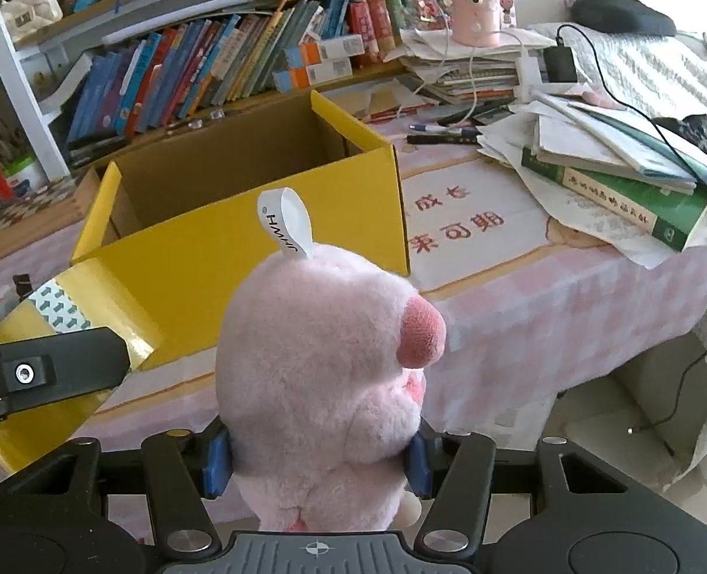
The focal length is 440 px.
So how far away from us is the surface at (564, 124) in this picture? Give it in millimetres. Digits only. 472
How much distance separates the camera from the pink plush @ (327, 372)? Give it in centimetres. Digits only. 10.1
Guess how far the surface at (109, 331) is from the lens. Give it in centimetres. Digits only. 11.9
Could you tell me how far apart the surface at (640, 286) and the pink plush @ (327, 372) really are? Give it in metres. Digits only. 0.404
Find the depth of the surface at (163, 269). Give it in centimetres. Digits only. 28.7
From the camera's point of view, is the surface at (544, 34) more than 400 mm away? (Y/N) Y
